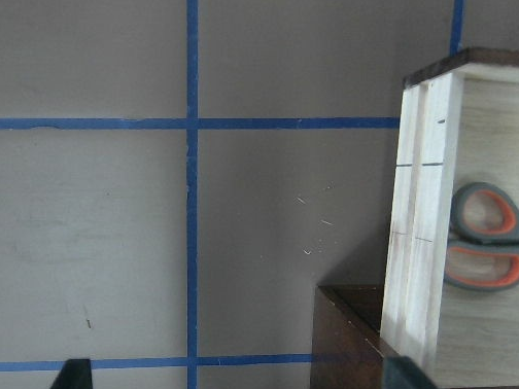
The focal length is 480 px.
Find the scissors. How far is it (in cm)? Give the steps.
Position in the image: (486, 259)
Edges: (483, 290), (490, 185)
Span in pixels = sqrt((490 - 483)**2 + (290 - 185)**2) = 105 px
True span ~ 8.4 cm
Distance = focal length * true span / span in pixels = 480 * 8.4 / 105 = 38.4 cm
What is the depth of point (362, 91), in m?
0.447
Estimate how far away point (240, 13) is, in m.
0.435
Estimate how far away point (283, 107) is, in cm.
44.8
